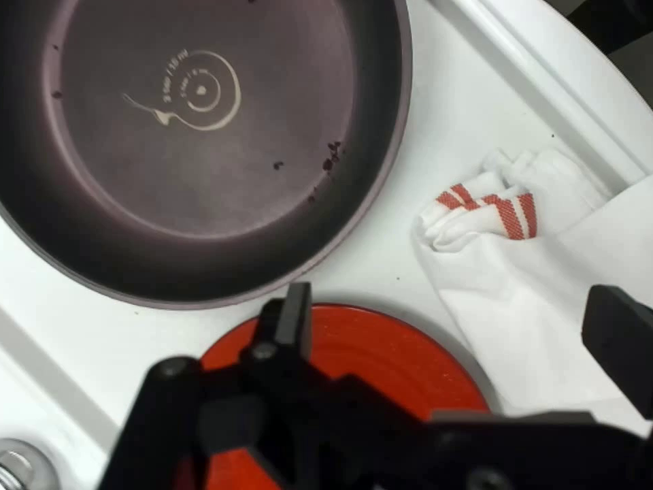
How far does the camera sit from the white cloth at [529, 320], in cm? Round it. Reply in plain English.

The camera sees the white cloth at [529, 320] at a depth of 33 centimeters.

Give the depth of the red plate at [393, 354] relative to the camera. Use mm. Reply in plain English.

The red plate at [393, 354] appears at a camera distance of 372 millimeters.

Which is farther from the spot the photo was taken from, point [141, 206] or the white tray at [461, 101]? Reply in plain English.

In terms of distance to the camera, between point [141, 206] and the white tray at [461, 101] the larger belongs to point [141, 206].

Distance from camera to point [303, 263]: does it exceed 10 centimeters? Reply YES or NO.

YES

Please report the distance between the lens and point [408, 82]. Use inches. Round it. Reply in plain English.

Point [408, 82] has a depth from the camera of 12 inches.

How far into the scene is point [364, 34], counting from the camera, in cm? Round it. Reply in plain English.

Seen from the camera, point [364, 34] lies at a depth of 35 centimeters.

